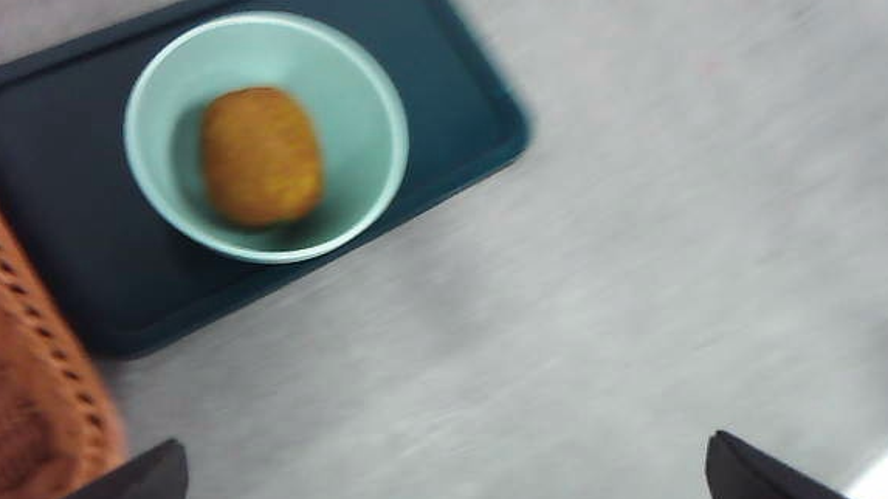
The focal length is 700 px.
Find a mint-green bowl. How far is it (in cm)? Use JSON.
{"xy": [289, 51], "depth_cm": 35.5}
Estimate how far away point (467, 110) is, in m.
0.414
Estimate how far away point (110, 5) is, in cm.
38.7
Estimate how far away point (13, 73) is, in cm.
35.6
